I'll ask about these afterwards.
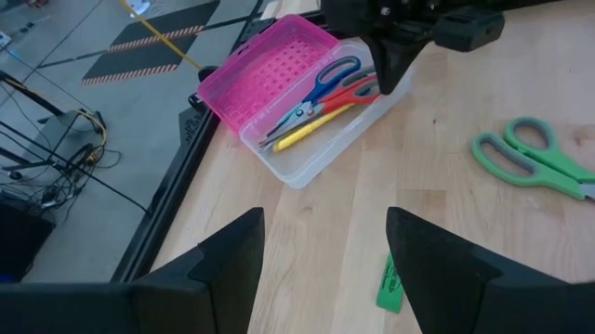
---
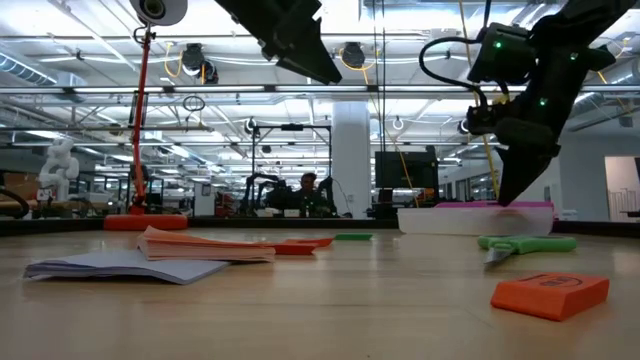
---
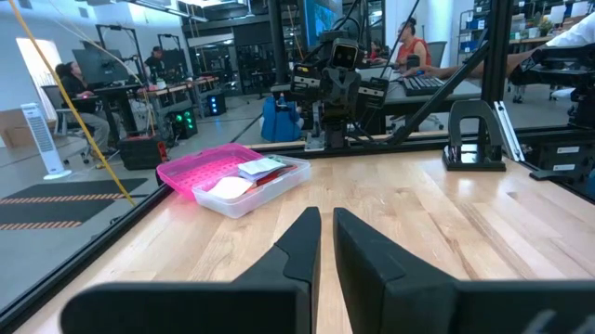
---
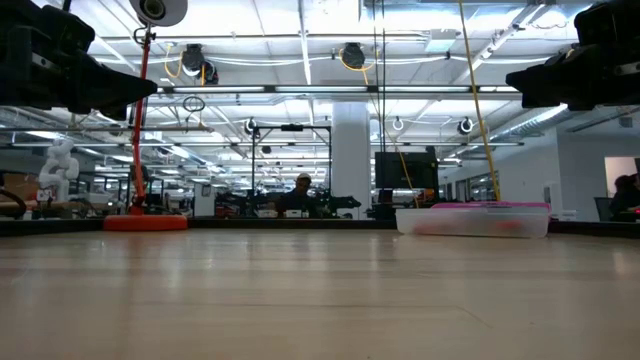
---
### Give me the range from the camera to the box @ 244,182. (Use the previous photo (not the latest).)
The depth is 57.4 cm.

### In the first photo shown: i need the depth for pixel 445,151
The camera is 33.0 cm from pixel 445,151.

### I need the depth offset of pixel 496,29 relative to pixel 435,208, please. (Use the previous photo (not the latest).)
Estimated 15.6 cm.

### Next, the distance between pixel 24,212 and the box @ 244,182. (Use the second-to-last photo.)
Approximately 331.4 cm.

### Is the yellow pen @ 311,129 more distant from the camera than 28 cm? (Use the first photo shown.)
yep

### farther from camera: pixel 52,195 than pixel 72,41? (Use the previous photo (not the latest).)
nope

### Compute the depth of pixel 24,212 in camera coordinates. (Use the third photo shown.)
Pixel 24,212 sits about 276.9 cm away.

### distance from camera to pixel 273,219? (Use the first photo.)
I'd estimate 36.6 cm.

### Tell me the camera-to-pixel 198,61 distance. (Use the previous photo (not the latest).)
496.1 cm, roughly.

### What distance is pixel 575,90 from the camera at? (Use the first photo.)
Pixel 575,90 sits about 31.2 cm away.

